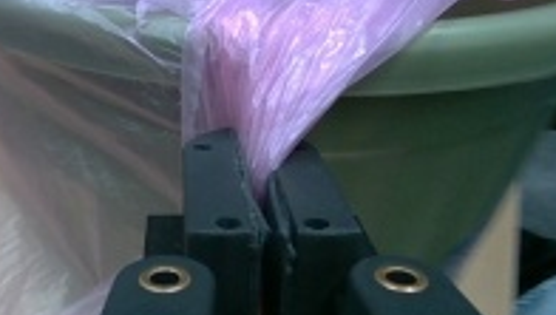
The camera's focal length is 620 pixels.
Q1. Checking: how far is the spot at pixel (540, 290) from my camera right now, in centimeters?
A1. ~39.5cm.

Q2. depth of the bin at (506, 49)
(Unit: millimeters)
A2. ~108mm.

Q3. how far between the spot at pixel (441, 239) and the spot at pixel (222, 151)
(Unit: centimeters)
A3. ~9.7cm.

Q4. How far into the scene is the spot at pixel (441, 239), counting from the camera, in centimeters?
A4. ~17.7cm.

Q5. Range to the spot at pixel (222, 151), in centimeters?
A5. ~10.0cm.

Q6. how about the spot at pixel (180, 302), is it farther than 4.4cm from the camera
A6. Yes.

